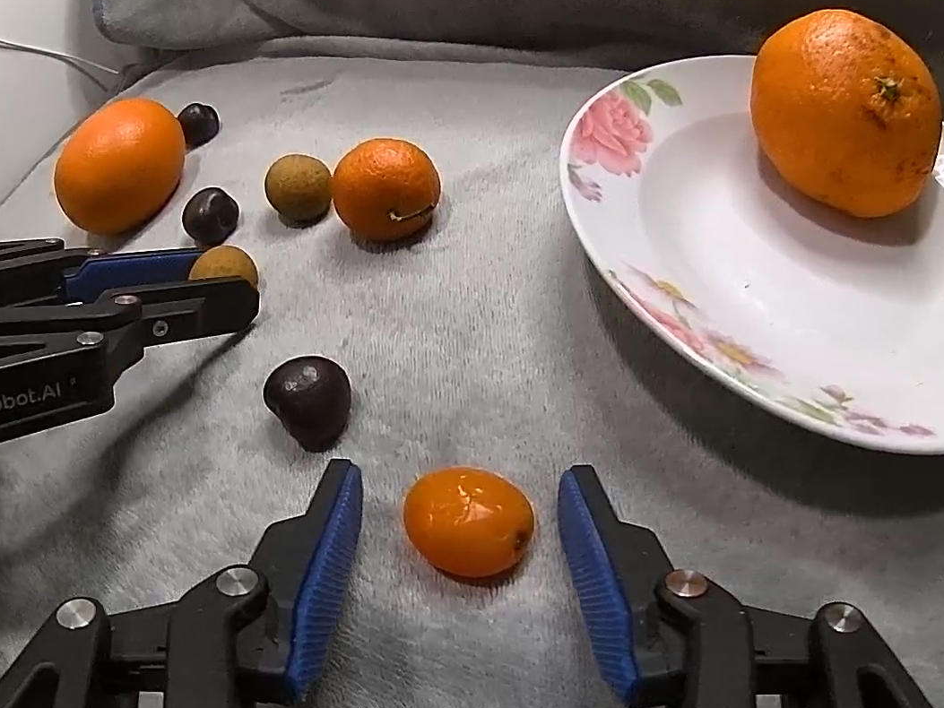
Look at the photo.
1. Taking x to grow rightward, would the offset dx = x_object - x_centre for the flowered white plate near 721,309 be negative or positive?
positive
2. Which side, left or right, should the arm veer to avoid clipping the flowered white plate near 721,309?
left
